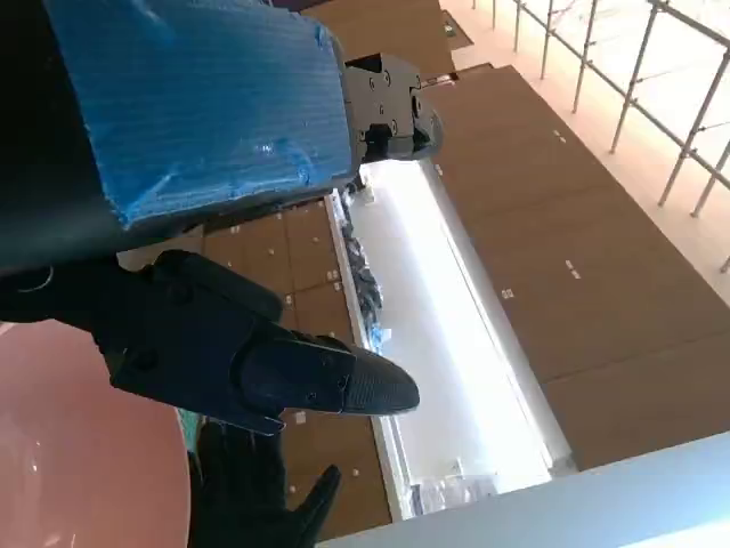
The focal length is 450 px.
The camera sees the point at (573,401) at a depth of 183.1 centimetres.
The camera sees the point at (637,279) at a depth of 206.0 centimetres.
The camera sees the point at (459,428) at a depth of 215.2 centimetres.
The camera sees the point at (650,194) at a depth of 275.5 centimetres.
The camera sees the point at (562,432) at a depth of 177.1 centimetres.
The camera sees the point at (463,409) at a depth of 219.9 centimetres.
